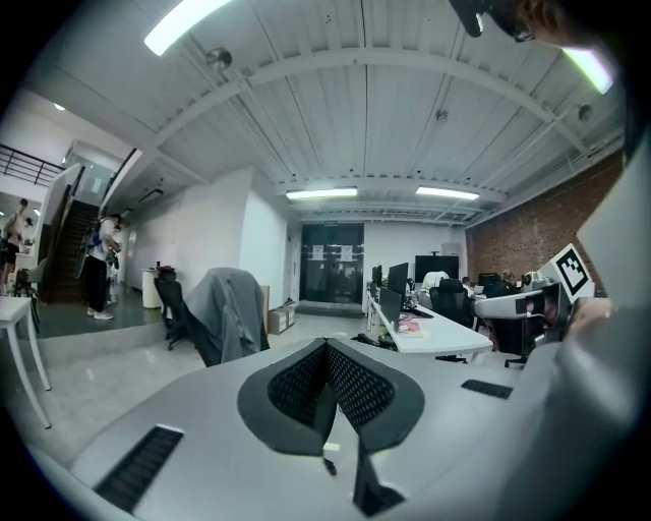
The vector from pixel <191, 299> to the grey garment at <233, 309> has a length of 0.7 feet.
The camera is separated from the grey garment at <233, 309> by 2.2 feet.
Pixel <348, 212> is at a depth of 13.6 feet.
